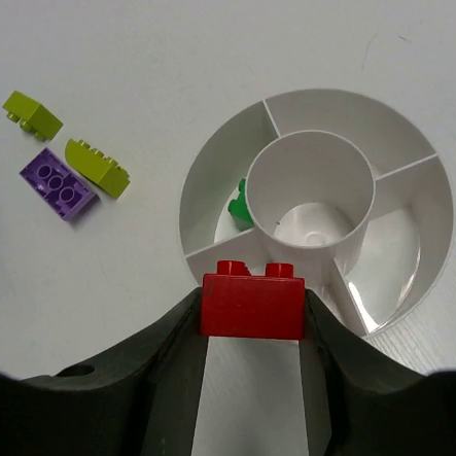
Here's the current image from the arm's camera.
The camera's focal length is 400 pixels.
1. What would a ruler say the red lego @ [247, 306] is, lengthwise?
3.2cm.
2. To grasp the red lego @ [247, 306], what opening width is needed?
1.9cm.
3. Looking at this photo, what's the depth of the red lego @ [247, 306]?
12.6cm.
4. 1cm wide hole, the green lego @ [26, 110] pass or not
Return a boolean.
False
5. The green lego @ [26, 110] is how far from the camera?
33.7cm.
